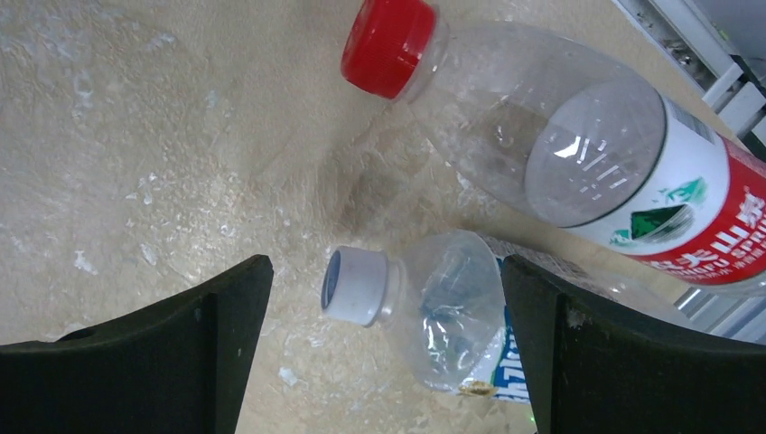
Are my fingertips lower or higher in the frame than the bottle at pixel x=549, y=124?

lower

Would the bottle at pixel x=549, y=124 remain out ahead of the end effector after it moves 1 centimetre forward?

yes

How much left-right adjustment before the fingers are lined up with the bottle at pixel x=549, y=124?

6 centimetres to the right

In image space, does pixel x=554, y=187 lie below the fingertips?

no

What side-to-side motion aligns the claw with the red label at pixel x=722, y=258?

13 centimetres to the right

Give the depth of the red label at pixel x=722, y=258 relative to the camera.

15 centimetres

